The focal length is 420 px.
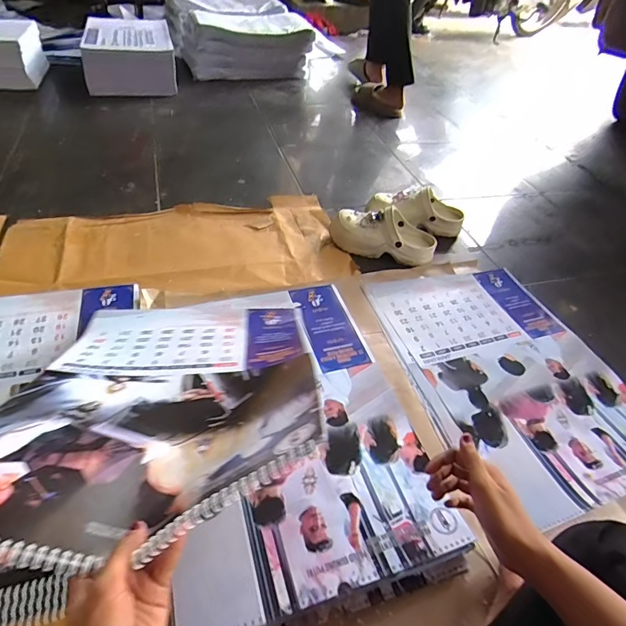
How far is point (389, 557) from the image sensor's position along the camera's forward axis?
52.5 cm

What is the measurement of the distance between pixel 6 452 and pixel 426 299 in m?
0.775

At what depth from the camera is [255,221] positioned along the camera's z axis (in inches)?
42.14

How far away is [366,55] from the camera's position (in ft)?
6.073

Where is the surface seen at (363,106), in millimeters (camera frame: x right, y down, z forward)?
(212, -865, 1746)

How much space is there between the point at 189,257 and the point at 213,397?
0.466 metres

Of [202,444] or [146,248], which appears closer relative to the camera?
[202,444]

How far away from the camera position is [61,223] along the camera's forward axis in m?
0.988

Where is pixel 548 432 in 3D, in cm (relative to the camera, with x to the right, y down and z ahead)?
(40.0, 20.4, 71.1)

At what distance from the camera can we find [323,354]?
75.5cm

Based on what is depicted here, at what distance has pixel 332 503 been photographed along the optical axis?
1.865 ft

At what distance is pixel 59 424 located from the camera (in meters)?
0.463

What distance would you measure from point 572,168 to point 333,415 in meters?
1.486

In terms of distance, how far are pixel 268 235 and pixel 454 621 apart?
82.2 centimetres

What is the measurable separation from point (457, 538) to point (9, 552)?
0.491 m

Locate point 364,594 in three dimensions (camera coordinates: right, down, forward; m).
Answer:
(0.064, 0.350, 0.518)

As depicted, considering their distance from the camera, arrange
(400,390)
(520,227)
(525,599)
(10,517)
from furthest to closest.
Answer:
(520,227) → (400,390) → (525,599) → (10,517)

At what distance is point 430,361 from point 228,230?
22.23 inches

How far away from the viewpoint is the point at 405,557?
0.525 meters

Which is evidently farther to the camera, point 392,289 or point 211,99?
point 211,99

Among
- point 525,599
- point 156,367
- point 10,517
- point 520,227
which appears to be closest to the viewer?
point 10,517

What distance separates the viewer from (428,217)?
106.2cm
